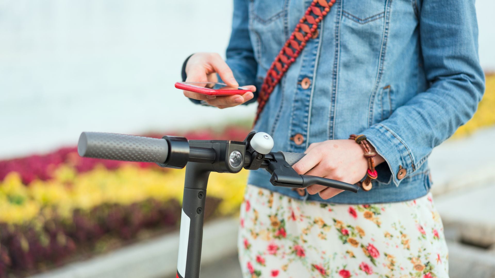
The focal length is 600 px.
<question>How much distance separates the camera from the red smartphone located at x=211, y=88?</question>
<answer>~0.955 meters</answer>
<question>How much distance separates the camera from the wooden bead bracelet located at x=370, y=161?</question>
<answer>~0.920 meters</answer>
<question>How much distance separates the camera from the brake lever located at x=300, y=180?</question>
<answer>~0.800 meters</answer>
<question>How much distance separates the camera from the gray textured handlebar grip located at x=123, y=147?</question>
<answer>~0.734 meters</answer>
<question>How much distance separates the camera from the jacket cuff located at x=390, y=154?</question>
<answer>~0.921 meters</answer>
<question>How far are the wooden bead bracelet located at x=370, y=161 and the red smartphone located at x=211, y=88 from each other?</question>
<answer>~0.273 meters</answer>
